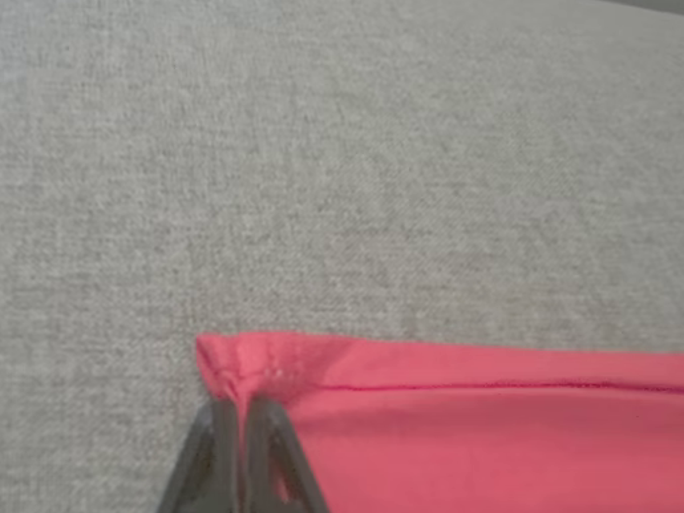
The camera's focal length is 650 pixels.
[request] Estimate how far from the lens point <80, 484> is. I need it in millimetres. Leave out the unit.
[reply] 86
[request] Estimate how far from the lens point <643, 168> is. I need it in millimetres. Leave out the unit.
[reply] 175
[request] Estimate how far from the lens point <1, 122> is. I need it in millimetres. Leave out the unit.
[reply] 128
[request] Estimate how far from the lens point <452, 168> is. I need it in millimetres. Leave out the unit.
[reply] 155
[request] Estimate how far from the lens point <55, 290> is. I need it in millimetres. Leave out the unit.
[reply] 105
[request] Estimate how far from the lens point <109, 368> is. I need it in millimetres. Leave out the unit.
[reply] 99
